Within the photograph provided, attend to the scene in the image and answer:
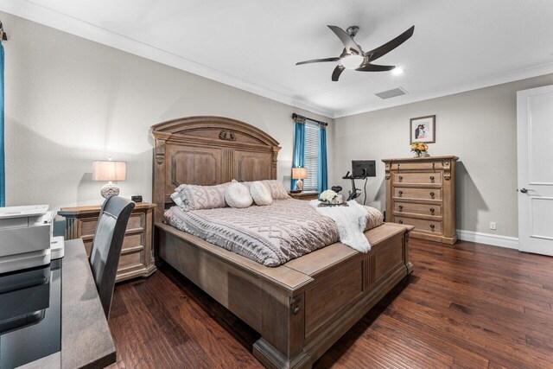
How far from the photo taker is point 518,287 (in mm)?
2508

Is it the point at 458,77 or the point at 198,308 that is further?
the point at 458,77

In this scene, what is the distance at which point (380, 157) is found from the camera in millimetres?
5289

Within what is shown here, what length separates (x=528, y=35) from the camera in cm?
281

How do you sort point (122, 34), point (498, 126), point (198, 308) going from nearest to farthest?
point (198, 308) < point (122, 34) < point (498, 126)

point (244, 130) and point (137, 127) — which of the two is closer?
point (137, 127)

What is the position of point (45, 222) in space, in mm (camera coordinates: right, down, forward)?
(-940, 155, 988)

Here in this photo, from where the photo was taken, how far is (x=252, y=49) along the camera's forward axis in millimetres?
3150

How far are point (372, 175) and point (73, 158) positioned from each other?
5085 millimetres

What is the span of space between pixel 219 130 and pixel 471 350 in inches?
143

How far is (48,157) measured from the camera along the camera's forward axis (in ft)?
8.06

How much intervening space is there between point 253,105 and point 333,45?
1745 mm

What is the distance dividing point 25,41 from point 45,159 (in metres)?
1.13

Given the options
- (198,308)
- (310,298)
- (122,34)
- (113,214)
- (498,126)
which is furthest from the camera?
(498,126)

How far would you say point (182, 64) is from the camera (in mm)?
3395

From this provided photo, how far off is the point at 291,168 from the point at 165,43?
2980mm

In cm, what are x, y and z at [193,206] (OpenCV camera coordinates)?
(-100, 26, 293)

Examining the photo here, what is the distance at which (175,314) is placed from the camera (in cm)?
204

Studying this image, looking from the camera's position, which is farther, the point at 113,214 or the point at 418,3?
the point at 418,3

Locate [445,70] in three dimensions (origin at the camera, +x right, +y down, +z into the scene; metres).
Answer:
(2.57, -1.74, 3.70)

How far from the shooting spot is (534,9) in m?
2.37

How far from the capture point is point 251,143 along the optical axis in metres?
4.21

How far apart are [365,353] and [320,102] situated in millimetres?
4685
